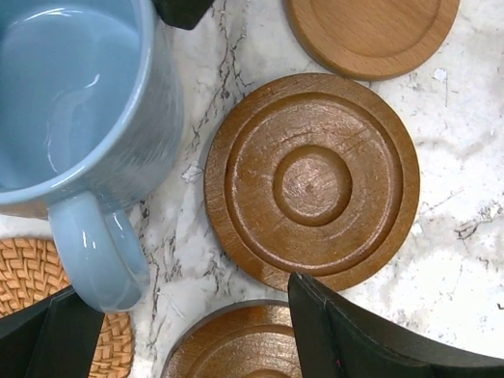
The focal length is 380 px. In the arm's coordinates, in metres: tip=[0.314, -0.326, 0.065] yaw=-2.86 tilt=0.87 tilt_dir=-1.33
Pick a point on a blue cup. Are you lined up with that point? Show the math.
Blue cup: pixel (42, 105)
Spot straight below the gripper: (196, 270)
Offset right in the picture ≈ -0.066 m
Offset up in the picture ≈ 0.075 m
Picture right, in the arm's axes = (cos(yaw), sin(yaw)) = (cos(-2.86), sin(-2.86)) = (-0.961, -0.278)
Picture up, in the arm's axes = (-sin(yaw), cos(yaw)) = (0.278, -0.961)
Move = offset right × picture right + offset up × picture up = -0.066 × (-0.961, -0.278) + 0.075 × (0.278, -0.961) = (0.084, -0.054) m
Target = tip + move = (0.314, -0.326) + (0.084, -0.054) = (0.398, -0.380) m
Distance to move = √(0.084² + (-0.054)²) = 0.100 m
Lined up (within 0.02 m)? 0.100 ≥ 0.02, so no
